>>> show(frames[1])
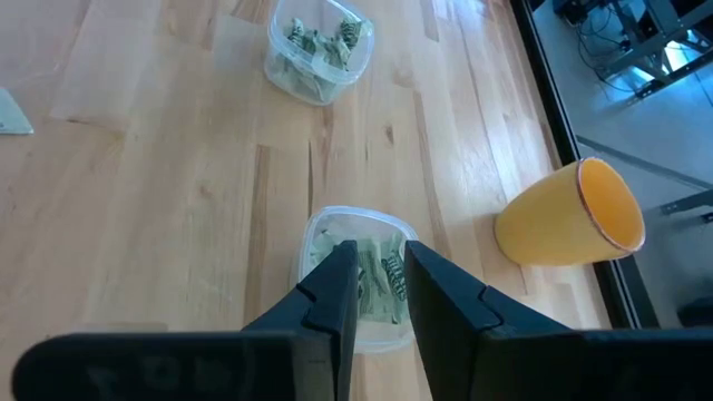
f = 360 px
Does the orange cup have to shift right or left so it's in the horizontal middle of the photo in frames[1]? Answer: Left
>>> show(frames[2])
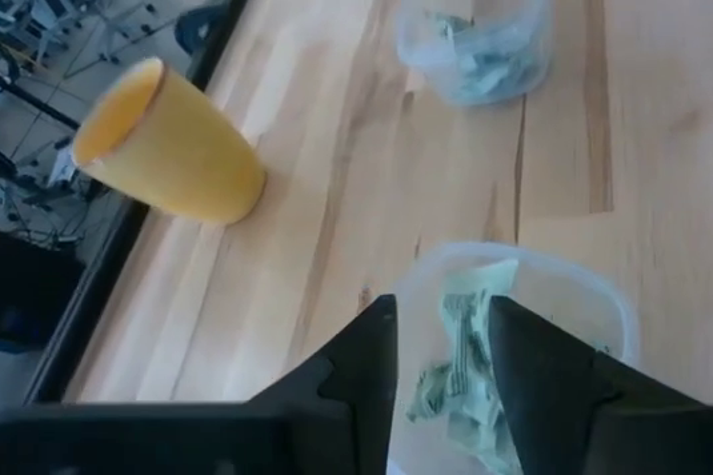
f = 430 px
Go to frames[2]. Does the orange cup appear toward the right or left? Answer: Left
